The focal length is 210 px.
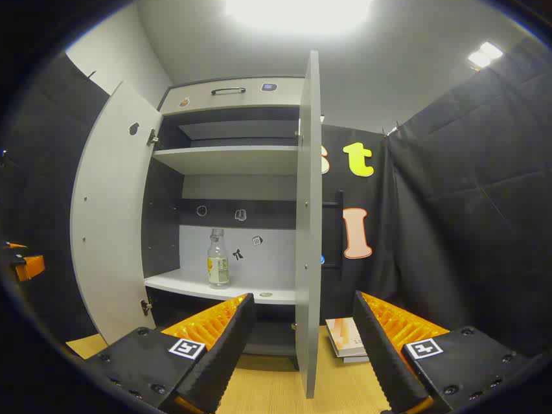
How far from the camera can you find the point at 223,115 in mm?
625

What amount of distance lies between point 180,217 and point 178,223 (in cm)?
2.9

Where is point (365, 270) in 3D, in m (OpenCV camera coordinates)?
(0.486, 0.402, 1.009)

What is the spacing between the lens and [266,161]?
66.7 cm

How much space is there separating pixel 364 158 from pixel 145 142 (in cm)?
119.9

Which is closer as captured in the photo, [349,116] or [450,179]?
[450,179]

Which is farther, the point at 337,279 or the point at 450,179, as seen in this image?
the point at 337,279

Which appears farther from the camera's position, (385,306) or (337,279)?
(337,279)

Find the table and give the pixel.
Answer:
(278, 404)

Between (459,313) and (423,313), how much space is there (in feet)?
0.733

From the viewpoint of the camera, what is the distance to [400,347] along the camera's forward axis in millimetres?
62

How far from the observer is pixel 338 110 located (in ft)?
4.563

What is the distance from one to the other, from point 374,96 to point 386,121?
0.320m

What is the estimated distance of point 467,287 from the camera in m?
0.507

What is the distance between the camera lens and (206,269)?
785 mm

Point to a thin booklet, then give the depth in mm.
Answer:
[346, 340], 538 mm

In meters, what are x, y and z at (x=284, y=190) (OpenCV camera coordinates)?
(0.032, -0.073, 0.821)

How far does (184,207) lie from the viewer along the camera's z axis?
815 millimetres

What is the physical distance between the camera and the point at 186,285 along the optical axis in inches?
20.90
